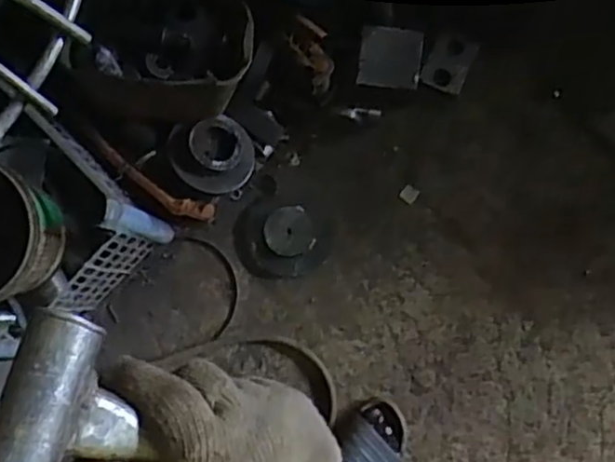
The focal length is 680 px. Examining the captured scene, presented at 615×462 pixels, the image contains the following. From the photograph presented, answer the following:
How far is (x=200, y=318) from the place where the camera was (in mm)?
1153

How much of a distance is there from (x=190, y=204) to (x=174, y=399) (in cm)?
76.0

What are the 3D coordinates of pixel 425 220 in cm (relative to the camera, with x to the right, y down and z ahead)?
(19.8, -1.8, 113.8)

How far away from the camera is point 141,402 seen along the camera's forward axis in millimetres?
295

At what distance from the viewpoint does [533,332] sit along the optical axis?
1.111 meters

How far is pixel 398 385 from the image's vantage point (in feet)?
3.664

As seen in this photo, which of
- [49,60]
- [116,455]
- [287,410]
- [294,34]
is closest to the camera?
[49,60]

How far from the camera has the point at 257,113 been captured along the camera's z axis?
1.166 m

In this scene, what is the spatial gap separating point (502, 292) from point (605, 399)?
23.0 centimetres

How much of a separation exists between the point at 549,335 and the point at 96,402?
961 millimetres

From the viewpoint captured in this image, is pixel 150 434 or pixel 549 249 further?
pixel 549 249

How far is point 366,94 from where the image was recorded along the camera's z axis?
1129 millimetres

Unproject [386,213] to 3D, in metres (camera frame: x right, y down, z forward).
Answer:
(0.133, -0.029, 1.143)

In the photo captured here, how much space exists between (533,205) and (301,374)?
1.569 feet

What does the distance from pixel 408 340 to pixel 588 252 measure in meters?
0.327

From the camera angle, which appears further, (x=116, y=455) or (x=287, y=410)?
(x=287, y=410)

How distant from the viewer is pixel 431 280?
112.2 centimetres

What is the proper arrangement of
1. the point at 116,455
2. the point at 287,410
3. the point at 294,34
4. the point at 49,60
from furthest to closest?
the point at 294,34 → the point at 287,410 → the point at 116,455 → the point at 49,60

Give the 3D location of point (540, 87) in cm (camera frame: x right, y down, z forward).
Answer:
(39.0, -24.1, 113.8)

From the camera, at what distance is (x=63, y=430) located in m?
0.261

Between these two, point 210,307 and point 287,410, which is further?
point 210,307

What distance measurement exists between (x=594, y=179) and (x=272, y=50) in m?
0.562

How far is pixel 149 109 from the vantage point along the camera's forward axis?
1020 mm
